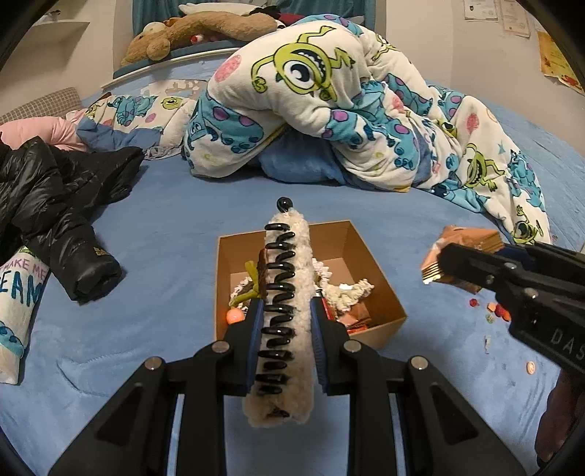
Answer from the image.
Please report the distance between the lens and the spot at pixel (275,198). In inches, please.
Roughly 21.4 inches
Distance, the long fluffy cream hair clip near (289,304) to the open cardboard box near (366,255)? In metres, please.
Roughly 0.204 metres
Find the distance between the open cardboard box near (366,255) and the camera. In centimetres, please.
Roughly 28.9 centimetres
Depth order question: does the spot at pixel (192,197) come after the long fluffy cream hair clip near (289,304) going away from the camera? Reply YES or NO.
YES
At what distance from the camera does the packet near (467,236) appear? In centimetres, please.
Roughly 10.3 centimetres
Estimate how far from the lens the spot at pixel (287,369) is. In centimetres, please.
Roughly 9.8 centimetres
